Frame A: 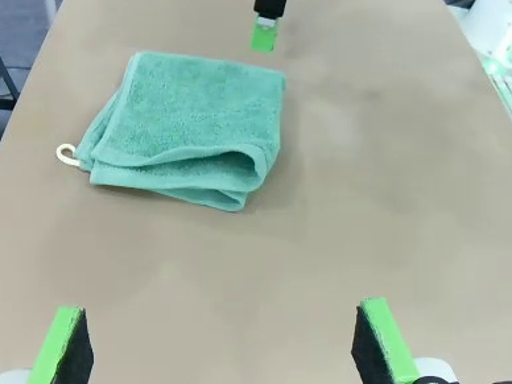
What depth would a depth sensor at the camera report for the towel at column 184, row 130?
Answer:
0.465 meters.
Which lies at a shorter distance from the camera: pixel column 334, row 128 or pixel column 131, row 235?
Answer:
Pixel column 131, row 235.
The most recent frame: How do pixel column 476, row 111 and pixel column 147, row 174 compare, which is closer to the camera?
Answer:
Pixel column 147, row 174.
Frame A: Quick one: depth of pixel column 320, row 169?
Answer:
0.467 meters.
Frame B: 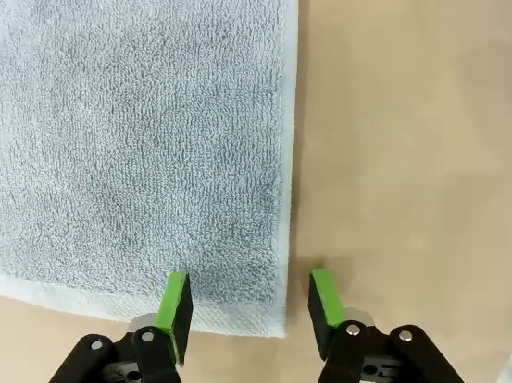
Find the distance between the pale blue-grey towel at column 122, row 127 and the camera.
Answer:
0.139 meters.
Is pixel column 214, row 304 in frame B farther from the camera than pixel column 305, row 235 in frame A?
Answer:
No.
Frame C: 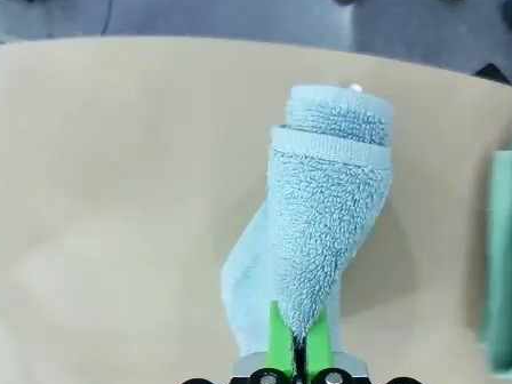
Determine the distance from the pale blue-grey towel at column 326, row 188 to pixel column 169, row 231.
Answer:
0.247 meters.
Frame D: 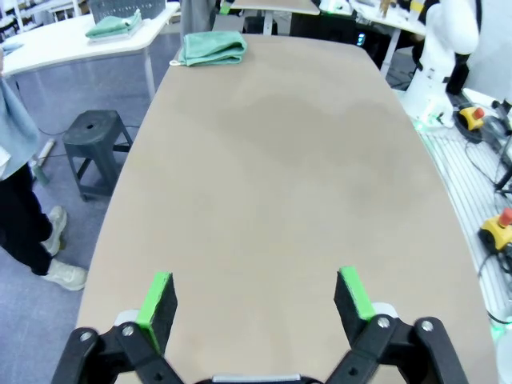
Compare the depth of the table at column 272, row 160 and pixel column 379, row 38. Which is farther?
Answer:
Pixel column 379, row 38.
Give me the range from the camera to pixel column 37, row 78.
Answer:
2.372 meters.
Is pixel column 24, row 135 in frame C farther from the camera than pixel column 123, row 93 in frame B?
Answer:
Yes.
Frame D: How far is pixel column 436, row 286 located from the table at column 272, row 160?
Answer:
0.338 meters.
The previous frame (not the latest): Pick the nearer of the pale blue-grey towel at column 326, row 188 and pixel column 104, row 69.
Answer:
The pale blue-grey towel at column 326, row 188.
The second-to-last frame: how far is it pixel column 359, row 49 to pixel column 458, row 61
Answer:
0.294 meters.
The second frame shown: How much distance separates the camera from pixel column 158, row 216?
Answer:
0.151 meters.
